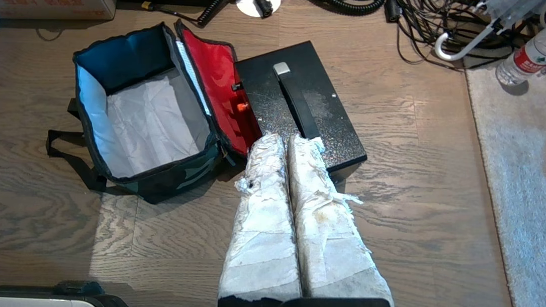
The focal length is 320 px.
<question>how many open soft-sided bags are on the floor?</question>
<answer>There is one open bag.</answer>
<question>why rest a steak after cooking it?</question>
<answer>So the juices redistribute and stay in the meat.</answer>
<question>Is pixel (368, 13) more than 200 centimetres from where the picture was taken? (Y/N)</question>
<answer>N</answer>
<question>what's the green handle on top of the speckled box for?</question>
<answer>The handle is black, not green; looks like it's for carrying.</answer>
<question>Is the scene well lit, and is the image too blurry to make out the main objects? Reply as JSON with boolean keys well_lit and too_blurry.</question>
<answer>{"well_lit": true, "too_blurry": false}</answer>
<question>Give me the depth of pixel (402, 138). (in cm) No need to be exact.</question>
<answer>It's about 75 centimetres away.</answer>
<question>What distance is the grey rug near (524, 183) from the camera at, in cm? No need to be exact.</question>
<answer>Its depth is about 74 centimetres.</answer>
